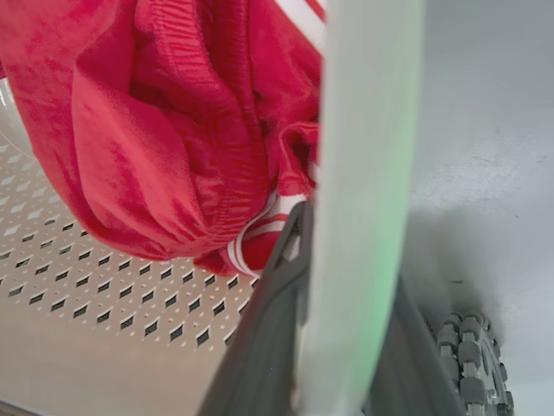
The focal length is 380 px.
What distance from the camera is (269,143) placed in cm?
18.5

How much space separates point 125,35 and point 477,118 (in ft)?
0.860

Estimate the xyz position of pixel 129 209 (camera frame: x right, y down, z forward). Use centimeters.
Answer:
(-6.5, 0.0, 17.9)

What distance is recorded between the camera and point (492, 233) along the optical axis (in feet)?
1.148

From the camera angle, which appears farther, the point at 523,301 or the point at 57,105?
the point at 523,301

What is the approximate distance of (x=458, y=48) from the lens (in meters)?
0.271

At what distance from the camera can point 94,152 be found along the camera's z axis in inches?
6.80

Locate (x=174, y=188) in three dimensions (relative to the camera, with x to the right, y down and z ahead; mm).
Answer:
(-42, -8, 164)

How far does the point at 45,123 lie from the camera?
0.195 meters

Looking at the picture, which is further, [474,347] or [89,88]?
[474,347]

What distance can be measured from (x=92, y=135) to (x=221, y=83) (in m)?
0.058

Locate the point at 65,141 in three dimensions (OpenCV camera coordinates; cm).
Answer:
(-10.1, -3.2, 19.2)

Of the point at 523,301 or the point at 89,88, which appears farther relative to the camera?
the point at 523,301

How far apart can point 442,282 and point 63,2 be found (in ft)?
1.316

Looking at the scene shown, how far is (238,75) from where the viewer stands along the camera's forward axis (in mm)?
178

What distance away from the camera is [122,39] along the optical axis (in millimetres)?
169

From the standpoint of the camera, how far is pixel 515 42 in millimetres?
255

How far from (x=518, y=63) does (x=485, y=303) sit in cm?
26.3

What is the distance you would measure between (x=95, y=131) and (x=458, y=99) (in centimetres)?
26.1

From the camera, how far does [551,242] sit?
33.2 cm

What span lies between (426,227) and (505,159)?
103 mm
